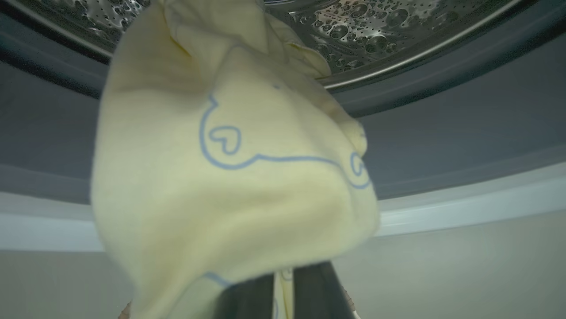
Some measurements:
- depth to the spot at pixel (76, 128): 14.0 cm
- distance camera to the spot at pixel (48, 128): 12.7 cm
- the spot at pixel (428, 198) depth from viewpoint: 18.5 cm
- sensor-to-spot at pixel (45, 122) distance: 12.7 cm
- farther from viewpoint the spot at pixel (444, 199) vs the spot at pixel (63, 145): The spot at pixel (444, 199)
- the spot at pixel (65, 53) depth from viewpoint: 14.1 cm
